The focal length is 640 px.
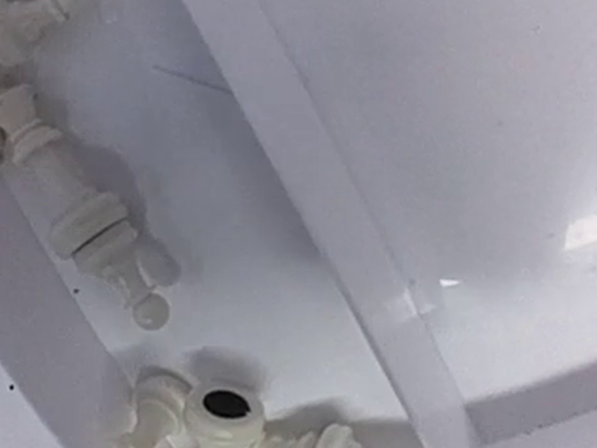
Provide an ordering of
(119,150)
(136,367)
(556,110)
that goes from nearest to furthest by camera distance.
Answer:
1. (556,110)
2. (119,150)
3. (136,367)

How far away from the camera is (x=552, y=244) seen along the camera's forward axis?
12.5cm

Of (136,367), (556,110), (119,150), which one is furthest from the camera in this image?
(136,367)

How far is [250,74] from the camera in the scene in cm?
12.6

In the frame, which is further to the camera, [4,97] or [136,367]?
[136,367]

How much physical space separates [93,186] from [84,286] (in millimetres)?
28

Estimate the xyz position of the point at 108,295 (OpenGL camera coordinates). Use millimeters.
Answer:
(-47, -18, -155)

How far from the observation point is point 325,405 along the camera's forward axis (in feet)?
0.499

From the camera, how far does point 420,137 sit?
12.3 centimetres

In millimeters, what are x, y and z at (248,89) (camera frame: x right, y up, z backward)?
(-10, 27, -127)

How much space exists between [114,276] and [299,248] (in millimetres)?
43

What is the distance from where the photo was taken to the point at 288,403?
6.06 inches

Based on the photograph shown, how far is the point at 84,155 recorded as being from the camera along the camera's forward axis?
14.1 centimetres

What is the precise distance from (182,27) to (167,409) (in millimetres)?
93

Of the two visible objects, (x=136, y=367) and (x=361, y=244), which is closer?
(x=361, y=244)

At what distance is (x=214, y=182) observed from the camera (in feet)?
0.447

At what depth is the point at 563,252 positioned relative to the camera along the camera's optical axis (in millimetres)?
125

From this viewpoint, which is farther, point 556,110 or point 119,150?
point 119,150

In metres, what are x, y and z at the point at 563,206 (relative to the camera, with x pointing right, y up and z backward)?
(0.053, 0.003, -0.122)

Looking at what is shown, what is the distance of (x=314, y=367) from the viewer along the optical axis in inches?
5.86

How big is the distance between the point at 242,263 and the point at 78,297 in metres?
0.048
